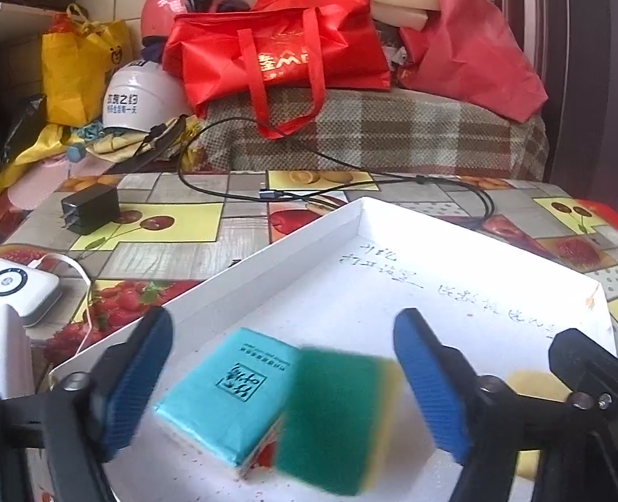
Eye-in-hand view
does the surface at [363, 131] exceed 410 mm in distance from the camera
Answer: Yes
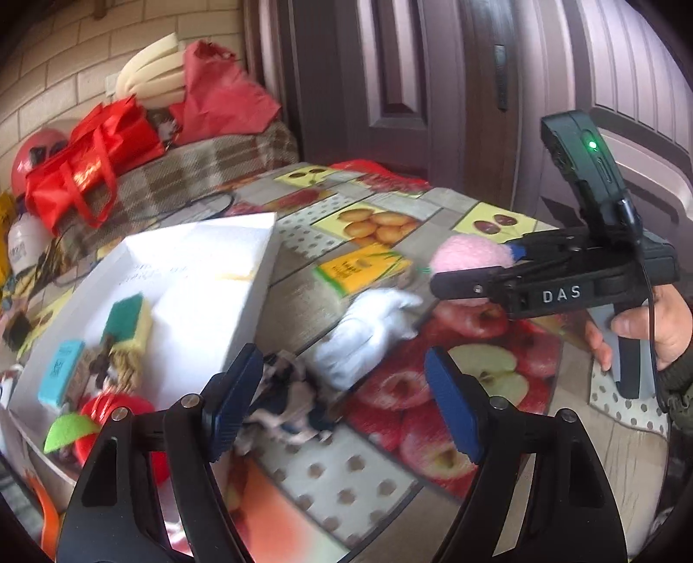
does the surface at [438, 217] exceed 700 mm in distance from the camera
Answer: No
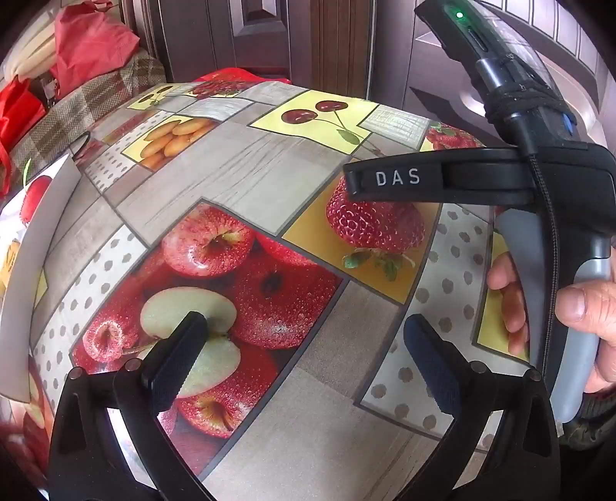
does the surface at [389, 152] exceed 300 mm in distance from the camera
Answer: No
